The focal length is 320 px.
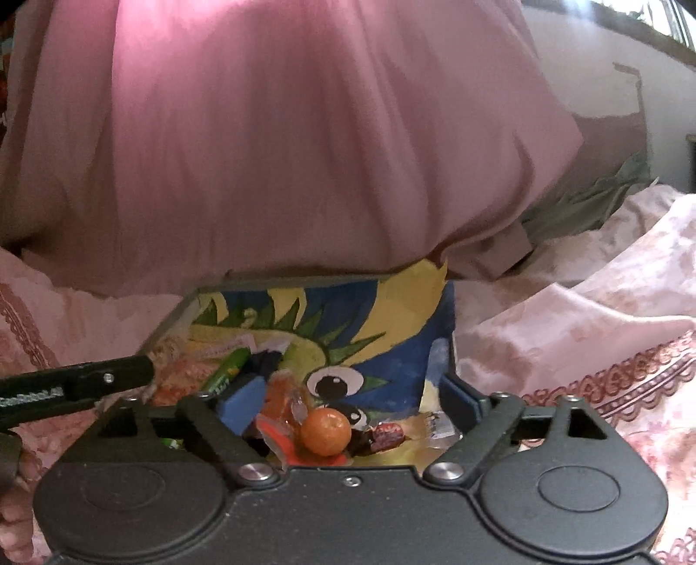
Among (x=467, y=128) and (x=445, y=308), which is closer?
(x=445, y=308)

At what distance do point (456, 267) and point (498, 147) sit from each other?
0.193 metres

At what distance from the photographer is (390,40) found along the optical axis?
0.347 metres

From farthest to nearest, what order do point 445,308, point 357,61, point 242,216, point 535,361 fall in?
1. point 242,216
2. point 357,61
3. point 445,308
4. point 535,361

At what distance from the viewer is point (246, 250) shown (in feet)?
1.868

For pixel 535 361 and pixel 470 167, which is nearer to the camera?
pixel 535 361

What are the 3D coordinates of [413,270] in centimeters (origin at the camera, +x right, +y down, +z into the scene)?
(7.1, -3.4, 37.1)

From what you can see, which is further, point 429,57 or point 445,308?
point 429,57

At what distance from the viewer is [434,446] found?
7.86 inches

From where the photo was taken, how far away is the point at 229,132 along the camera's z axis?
51.5cm

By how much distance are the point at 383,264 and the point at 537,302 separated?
0.273 meters

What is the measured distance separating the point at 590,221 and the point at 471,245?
0.844ft

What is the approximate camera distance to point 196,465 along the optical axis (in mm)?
54

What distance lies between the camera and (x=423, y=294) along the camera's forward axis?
0.357 metres

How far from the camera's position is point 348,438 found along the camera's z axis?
21.0cm

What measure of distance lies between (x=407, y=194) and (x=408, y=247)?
8.0 centimetres

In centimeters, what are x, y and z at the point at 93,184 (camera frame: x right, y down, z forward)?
(-65.6, -29.6, 58.9)

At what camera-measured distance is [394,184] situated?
16.90 inches

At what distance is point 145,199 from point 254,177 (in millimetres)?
261

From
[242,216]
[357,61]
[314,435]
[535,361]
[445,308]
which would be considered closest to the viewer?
[314,435]

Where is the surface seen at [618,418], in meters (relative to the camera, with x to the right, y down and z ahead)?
(0.229, 0.102, 0.196)

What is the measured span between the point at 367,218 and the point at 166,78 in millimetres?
486

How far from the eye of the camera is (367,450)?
0.210m
